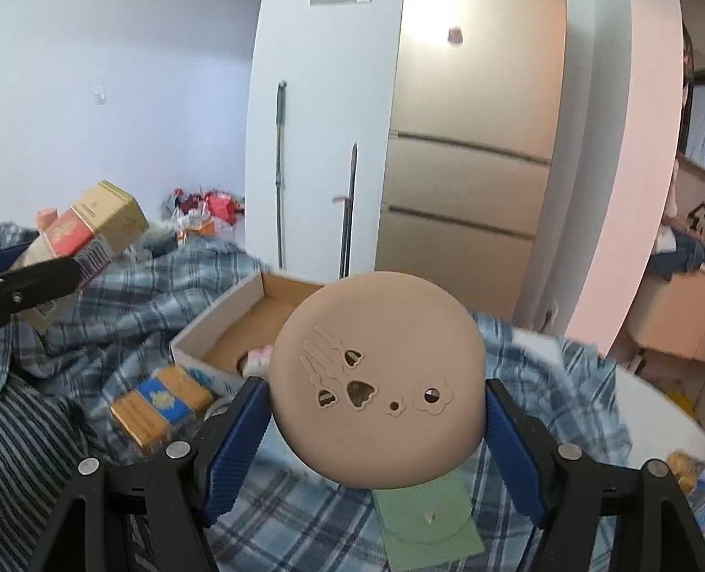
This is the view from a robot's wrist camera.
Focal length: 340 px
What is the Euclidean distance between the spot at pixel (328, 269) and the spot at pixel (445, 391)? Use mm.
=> They're about 1790 mm apart.
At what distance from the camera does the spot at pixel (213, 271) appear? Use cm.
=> Around 47.9 cm.
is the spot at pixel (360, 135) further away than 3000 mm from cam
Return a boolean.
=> false
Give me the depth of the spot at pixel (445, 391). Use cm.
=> Estimated at 10.2 cm.
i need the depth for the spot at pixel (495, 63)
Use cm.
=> Around 78.4 cm.
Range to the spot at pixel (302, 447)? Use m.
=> 0.099 m or so.
